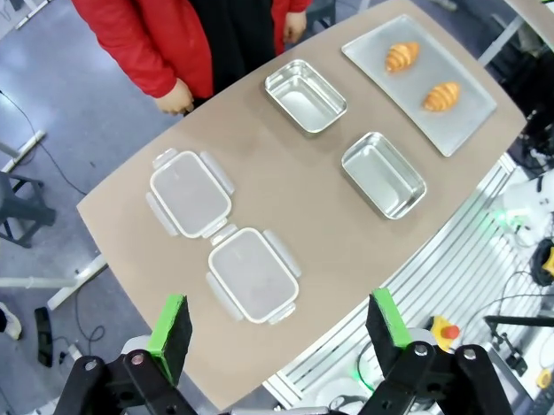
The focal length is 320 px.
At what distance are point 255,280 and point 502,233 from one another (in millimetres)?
783

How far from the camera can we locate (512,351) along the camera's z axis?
2.401 feet

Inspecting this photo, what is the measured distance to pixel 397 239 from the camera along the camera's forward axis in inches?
27.29

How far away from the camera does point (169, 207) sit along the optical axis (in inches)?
27.28

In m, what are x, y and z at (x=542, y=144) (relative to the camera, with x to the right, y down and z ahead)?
(1.819, -0.438, 1.634)

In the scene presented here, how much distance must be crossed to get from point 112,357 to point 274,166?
1394mm

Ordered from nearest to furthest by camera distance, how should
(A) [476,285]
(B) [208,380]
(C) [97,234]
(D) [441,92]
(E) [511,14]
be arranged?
(B) [208,380] < (C) [97,234] < (D) [441,92] < (A) [476,285] < (E) [511,14]

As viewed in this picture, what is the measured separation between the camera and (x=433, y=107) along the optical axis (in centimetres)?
75.0

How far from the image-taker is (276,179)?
717mm

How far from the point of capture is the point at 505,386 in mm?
676

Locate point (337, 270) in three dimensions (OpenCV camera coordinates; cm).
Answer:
(13.0, 13.5, 67.5)

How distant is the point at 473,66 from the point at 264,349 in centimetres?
100.8

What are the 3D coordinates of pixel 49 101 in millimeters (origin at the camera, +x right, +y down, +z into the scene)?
(-1554, -729, 1722)

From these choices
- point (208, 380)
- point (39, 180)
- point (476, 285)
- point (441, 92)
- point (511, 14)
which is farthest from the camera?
point (511, 14)

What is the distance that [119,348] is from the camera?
1.410 metres

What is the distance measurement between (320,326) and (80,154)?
1.698m

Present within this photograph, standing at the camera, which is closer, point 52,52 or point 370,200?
point 370,200

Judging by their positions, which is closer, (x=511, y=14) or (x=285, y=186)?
(x=285, y=186)

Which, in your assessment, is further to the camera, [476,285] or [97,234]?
[476,285]

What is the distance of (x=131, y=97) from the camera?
1.728m

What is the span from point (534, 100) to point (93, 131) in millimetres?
2834

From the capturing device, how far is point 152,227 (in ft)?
2.255

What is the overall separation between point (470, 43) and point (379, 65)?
1.871 meters
